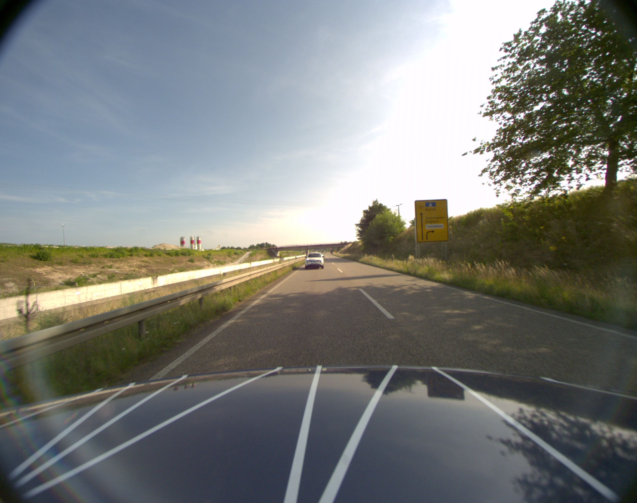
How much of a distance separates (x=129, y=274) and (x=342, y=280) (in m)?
50.7

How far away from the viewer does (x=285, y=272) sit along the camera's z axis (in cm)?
1708

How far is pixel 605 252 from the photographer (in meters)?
8.23

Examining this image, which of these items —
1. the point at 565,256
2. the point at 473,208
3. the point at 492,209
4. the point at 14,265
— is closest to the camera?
the point at 565,256

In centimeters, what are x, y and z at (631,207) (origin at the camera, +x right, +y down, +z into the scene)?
(1314, -197, 943)

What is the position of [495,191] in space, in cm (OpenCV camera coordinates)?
(1079, -386, 1377)

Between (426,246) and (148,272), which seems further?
(148,272)

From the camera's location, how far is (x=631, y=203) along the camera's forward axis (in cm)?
950

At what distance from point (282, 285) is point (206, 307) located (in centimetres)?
530

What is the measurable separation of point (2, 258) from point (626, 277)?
211ft

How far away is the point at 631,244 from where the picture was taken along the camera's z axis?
25.0ft

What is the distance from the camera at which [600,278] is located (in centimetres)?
739

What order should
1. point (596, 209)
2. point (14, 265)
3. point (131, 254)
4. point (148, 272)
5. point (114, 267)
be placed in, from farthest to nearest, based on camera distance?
point (131, 254) → point (148, 272) → point (114, 267) → point (14, 265) → point (596, 209)

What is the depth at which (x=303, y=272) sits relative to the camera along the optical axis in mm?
19028

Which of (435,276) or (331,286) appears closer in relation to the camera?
(331,286)

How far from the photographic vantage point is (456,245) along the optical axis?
57.5 feet

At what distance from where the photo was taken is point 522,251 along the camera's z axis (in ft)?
38.3

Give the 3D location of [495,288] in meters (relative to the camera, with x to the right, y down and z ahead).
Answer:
(5.76, 1.14, 7.34)

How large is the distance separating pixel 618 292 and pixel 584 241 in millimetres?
4554

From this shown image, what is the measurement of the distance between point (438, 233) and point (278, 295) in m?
12.9

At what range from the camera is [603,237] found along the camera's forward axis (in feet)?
29.2

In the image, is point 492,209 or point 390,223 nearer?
point 492,209

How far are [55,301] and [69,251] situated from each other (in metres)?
28.5
